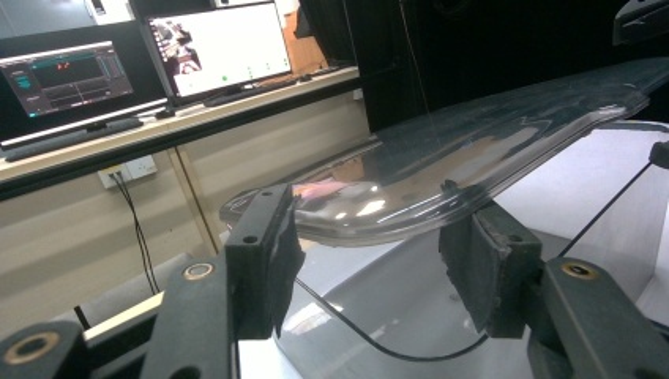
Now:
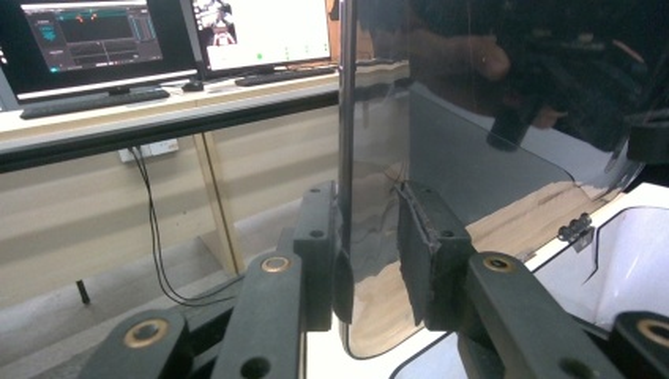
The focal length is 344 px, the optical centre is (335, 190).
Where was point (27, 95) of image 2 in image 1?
[11, 141]
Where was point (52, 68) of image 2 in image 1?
[31, 114]
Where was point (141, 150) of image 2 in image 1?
[122, 176]
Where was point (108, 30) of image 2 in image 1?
[79, 73]
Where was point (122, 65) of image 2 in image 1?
[96, 103]
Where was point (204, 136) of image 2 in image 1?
[179, 156]
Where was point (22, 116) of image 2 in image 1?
[7, 159]
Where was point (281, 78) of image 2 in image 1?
[247, 94]
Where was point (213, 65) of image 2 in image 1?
[182, 92]
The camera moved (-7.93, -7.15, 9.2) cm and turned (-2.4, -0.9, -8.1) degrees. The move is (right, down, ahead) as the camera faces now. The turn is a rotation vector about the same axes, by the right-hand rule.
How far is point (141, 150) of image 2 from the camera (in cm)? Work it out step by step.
Match in image 1: (122, 176)
Lens distortion: small
Corrected for the turn = (122, 176) rotated by (2.4, 0.9, 8.1) degrees = (134, 132)
Shift in y = 132 - 150 = -18 px
Pixels from centre = 132 - 190 = -58 px
Depth = (focal length * move down - pixels from centre * move ahead) / shift = (344 * (-7.15) - (-58) * 9.2) / (-18) = (-2459.6 - (-533.6)) / (-18) = -1926 / (-18) = 107.0 cm
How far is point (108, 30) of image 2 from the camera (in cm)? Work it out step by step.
Match in image 1: (79, 73)
Lens distortion: small
Corrected for the turn = (79, 73) rotated by (2.4, 0.9, 8.1) degrees = (103, 23)
Shift in y = 23 - 30 = -7 px, too small to triangulate
Estimated depth ≈ 121.1 cm
